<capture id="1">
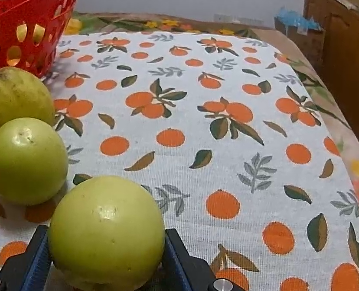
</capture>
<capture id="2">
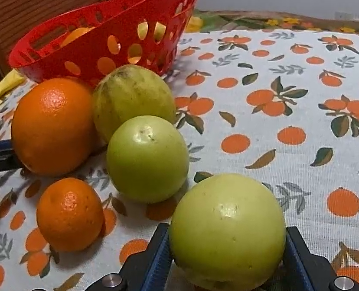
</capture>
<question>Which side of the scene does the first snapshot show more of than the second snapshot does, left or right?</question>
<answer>Right</answer>
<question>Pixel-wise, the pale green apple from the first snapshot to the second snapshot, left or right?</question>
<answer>Right</answer>
